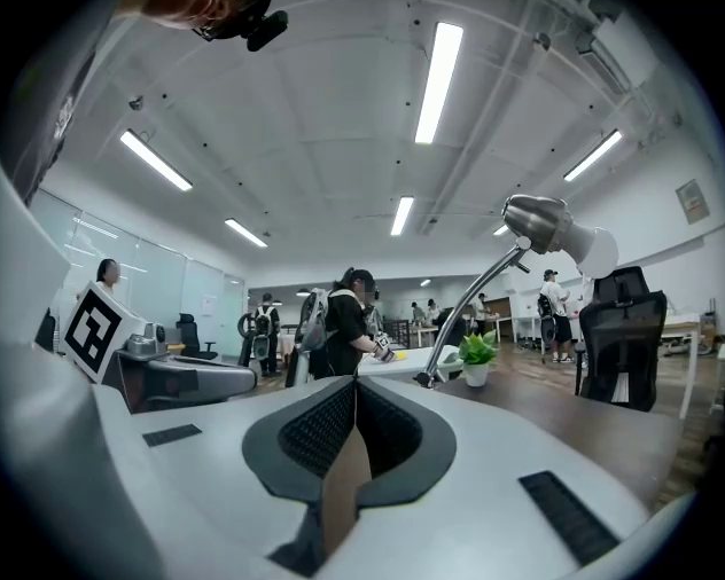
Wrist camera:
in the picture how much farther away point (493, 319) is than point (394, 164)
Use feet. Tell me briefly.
5.4 feet more distance.
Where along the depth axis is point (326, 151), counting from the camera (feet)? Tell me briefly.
Roughly 7.3 feet from the viewpoint.
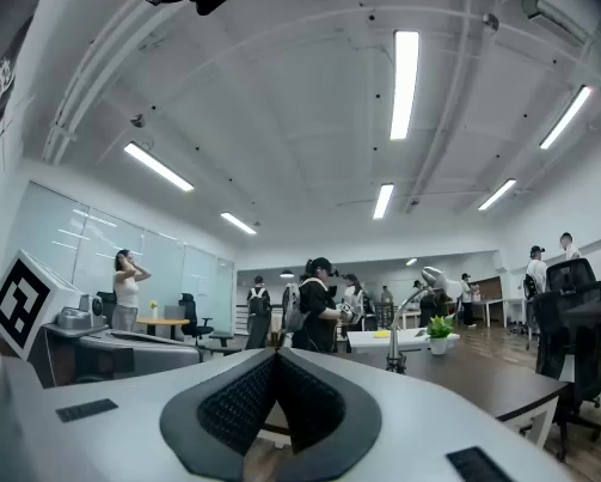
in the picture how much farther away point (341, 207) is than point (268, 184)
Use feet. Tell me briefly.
2.8 feet more distance.
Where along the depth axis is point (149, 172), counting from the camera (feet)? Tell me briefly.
Roughly 8.9 feet from the viewpoint.
